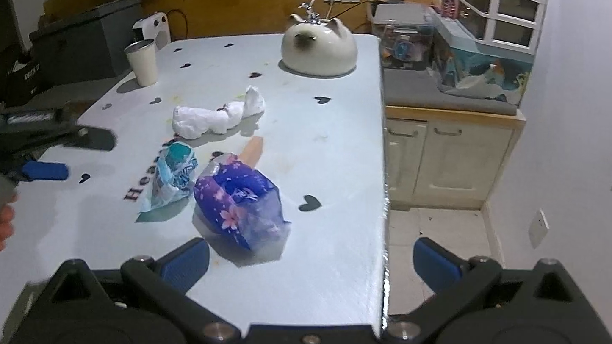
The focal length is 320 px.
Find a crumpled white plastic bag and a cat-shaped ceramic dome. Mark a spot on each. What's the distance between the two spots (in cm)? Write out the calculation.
Crumpled white plastic bag: at (214, 117), depth ~ 47.7 cm
Cat-shaped ceramic dome: at (320, 51), depth ~ 61.4 cm
Difference in the image plane ~ 22.9 cm
Depth difference = 61.4 - 47.7 = 13.7 cm
Distance = sqrt(difference in the image plane**2 + depth difference**2) = sqrt(22.9**2 + 13.7**2) = 26.7 cm
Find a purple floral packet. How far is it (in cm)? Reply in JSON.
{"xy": [242, 206], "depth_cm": 30.7}
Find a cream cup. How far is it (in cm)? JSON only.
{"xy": [142, 62], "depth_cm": 64.7}
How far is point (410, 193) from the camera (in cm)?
126.0
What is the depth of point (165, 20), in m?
1.425
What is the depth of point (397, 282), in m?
1.060
